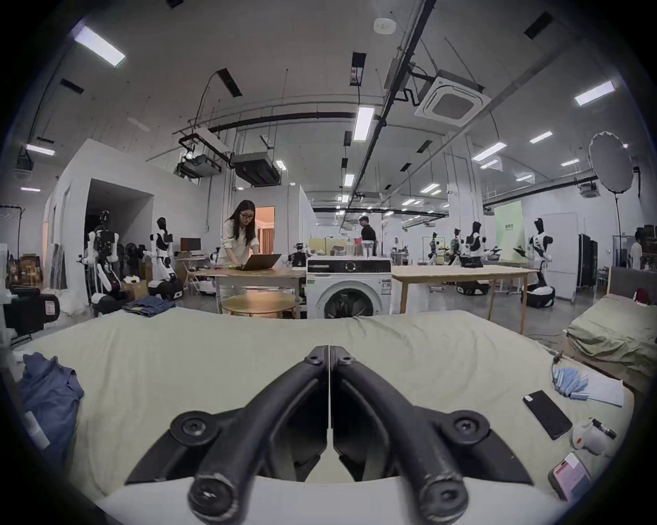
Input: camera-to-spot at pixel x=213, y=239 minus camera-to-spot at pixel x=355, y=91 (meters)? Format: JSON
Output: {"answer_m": 2.23}
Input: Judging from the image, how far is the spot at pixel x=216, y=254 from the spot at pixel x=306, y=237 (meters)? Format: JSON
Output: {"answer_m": 4.38}
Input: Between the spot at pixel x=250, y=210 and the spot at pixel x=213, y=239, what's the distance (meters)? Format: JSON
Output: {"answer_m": 4.59}
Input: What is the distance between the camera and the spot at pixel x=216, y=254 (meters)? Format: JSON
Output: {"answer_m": 3.32}
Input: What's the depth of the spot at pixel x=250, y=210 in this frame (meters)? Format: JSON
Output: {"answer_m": 1.76}
